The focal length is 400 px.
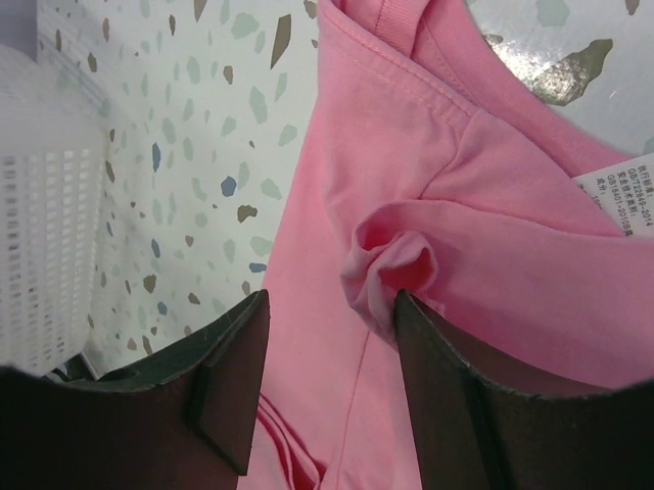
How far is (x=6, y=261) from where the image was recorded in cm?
32.4

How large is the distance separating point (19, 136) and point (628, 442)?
14.62 inches

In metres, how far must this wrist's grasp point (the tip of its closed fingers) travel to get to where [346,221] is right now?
0.047

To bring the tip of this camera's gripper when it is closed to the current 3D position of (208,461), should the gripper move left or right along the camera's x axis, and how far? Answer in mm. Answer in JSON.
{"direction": "left", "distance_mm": 23}

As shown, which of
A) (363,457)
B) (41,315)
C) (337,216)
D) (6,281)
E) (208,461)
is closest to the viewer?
(208,461)

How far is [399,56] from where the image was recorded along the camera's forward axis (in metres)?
0.140

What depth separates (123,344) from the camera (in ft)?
1.321

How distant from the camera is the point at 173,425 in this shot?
0.201ft

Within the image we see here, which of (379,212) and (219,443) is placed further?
(379,212)

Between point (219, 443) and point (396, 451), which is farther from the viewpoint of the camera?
point (396, 451)

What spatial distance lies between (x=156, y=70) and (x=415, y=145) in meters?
0.218

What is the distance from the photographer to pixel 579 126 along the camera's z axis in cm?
12.9

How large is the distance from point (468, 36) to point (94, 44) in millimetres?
325

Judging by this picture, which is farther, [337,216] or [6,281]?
[6,281]

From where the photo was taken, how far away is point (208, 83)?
244 millimetres

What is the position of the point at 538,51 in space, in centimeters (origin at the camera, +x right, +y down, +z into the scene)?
(6.8, -6.7, 13.2)

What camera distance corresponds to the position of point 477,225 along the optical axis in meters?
0.146

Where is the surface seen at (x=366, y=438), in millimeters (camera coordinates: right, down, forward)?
(16, 96, 205)

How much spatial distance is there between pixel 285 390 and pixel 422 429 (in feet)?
0.500

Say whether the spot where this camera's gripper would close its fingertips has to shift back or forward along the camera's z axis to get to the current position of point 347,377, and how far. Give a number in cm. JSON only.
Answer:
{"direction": "forward", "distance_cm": 5.9}

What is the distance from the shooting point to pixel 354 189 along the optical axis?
176 mm

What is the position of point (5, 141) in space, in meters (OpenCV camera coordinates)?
(-0.231, -0.077, 0.278)

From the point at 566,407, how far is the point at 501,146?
11.1cm

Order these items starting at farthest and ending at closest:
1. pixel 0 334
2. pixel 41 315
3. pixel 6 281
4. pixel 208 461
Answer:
pixel 41 315
pixel 0 334
pixel 6 281
pixel 208 461

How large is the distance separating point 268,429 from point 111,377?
0.194 meters

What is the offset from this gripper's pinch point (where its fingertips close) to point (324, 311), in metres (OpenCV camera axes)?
(-0.004, 0.014, 0.062)

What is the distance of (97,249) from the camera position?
0.402 meters
